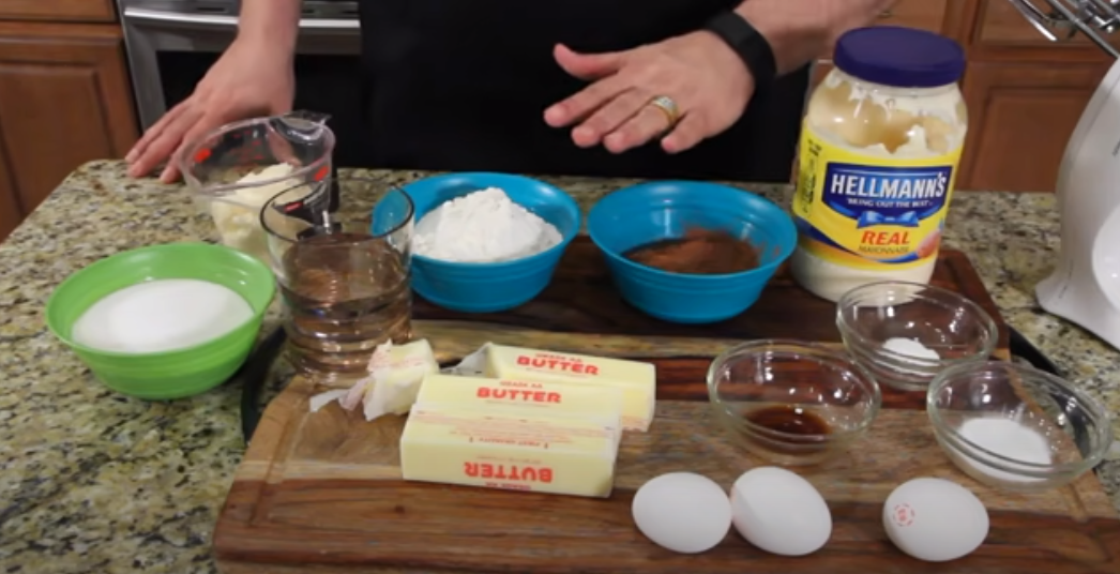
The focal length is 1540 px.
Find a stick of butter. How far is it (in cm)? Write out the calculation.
Position in the image: (509, 452)
Endpoints: (400, 440), (614, 461)
Apparent span = sqrt((614 - 400)^2 + (461 - 440)^2) = 215 px
True span: about 12.0 cm
Distance from the camera = focal length * true span / apparent span = 1540 * 12.0 / 215 = 86.0 cm
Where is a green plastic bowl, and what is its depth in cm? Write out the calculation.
Position in the image: (175, 362)
Endpoints: (51, 331), (271, 300)
Apparent span = sqrt((271 - 51)^2 + (331 - 300)^2) = 222 px
True span: about 13.7 cm
Distance from the camera = focal length * true span / apparent span = 1540 * 13.7 / 222 = 95.0 cm
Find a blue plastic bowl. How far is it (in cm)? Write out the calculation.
Position in the image: (672, 222)
Endpoints: (591, 238), (790, 254)
Apparent span = sqrt((790 - 591)^2 + (254 - 238)^2) = 200 px
True span: about 13.8 cm
Distance from the camera = focal length * true span / apparent span = 1540 * 13.8 / 200 = 106.3 cm
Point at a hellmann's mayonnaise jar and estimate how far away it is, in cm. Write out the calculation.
Position in the image: (878, 161)
Endpoints: (835, 300), (909, 28)
Apparent span = sqrt((909 - 835)^2 + (300 - 28)^2) = 282 px
True span: about 18.0 cm
Distance from the camera = focal length * true span / apparent span = 1540 * 18.0 / 282 = 98.3 cm
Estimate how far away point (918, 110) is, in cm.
97.8
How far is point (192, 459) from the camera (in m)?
0.909
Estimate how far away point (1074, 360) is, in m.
1.009
